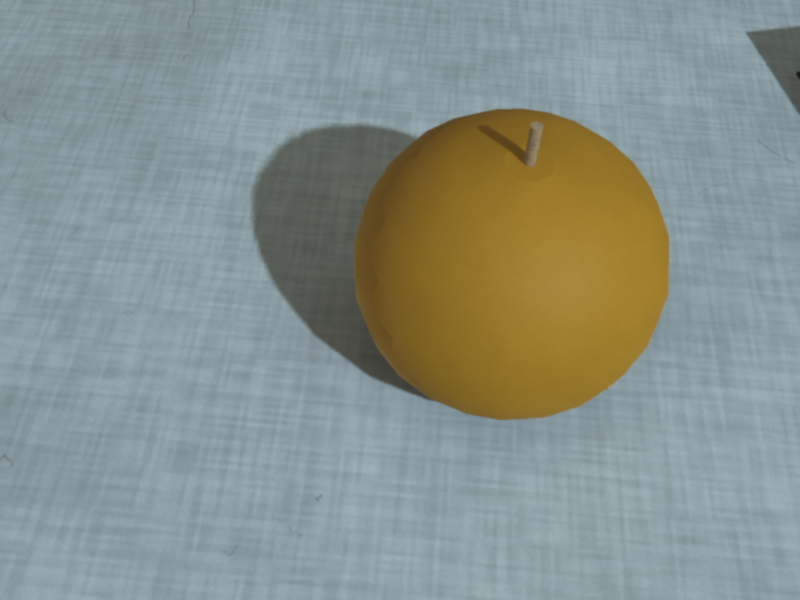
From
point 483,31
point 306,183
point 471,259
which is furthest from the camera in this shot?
point 483,31

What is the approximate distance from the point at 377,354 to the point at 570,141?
0.255 feet

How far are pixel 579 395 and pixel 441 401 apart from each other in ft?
0.101

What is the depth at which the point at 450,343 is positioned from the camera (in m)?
0.192

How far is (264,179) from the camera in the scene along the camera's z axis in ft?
0.917

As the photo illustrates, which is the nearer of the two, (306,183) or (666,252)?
(666,252)

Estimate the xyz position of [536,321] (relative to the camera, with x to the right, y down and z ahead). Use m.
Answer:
(0.027, 0.004, 0.186)

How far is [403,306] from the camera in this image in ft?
0.639

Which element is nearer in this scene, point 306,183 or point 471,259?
point 471,259

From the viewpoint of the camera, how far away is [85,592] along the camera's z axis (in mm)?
204

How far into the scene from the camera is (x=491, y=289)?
185 mm

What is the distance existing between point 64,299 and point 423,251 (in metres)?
0.112

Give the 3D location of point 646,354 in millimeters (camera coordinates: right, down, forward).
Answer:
(65, 14, 247)

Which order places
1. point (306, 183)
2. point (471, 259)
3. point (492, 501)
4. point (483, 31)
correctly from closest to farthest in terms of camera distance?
1. point (471, 259)
2. point (492, 501)
3. point (306, 183)
4. point (483, 31)

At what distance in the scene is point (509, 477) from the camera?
22.4cm

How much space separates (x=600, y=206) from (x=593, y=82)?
134 millimetres

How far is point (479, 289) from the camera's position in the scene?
0.610ft

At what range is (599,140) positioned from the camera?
205 millimetres

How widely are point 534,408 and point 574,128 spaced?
6.2cm

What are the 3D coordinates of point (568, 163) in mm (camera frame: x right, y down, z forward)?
(35, -28, 194)

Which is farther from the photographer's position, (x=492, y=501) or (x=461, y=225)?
(x=492, y=501)

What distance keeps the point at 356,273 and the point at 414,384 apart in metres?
0.028

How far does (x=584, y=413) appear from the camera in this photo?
235 millimetres
